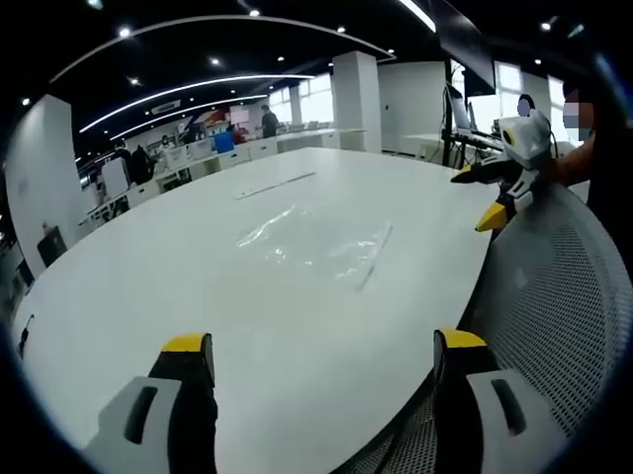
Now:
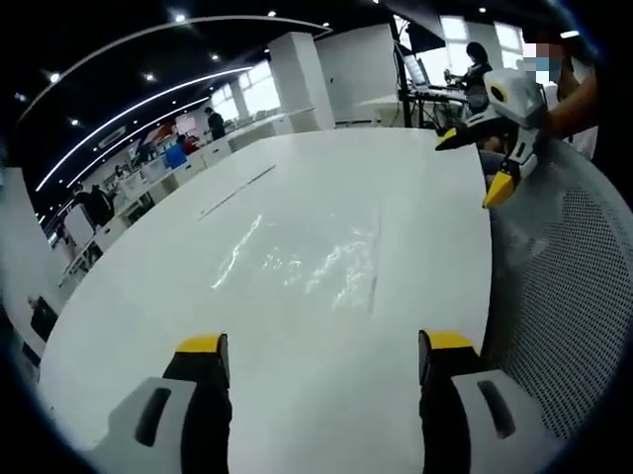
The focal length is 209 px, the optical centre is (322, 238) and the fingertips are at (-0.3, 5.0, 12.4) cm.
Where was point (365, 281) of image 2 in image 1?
[359, 277]
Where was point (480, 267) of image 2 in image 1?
[463, 283]
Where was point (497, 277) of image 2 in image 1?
[479, 293]
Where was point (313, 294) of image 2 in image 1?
[311, 282]
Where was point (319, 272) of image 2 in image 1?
[323, 264]
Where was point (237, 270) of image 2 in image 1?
[252, 249]
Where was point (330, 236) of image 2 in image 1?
[342, 236]
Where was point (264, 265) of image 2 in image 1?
[276, 250]
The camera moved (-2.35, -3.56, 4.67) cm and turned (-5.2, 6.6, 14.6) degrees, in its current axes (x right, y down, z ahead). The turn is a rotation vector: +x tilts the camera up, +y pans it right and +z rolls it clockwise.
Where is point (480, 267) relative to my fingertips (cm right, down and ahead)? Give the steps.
In image 1: (463, 283)
Lens distortion: too large to triangulate
Depth ≈ 19.8 cm
Right of the camera ≈ 19.1 cm
Down from the camera ≈ 3.5 cm
From the fingertips = (right, down, depth) − fingertips = (19.1, 3.5, 19.8) − (-0.3, 5.0, 12.4) = (19.4, -1.5, 7.4) cm
Would the fingertips close on that exact spot? no
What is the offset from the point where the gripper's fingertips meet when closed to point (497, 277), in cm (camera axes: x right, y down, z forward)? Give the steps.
In image 1: (479, 293)
Lens distortion: too large to triangulate
Depth ≈ 18.2 cm
Right of the camera ≈ 21.2 cm
Down from the camera ≈ 4.8 cm
From the fingertips = (right, down, depth) − fingertips = (21.2, 4.8, 18.2) − (-0.3, 5.0, 12.4) = (21.5, -0.2, 5.8) cm
Would the fingertips close on that exact spot? no
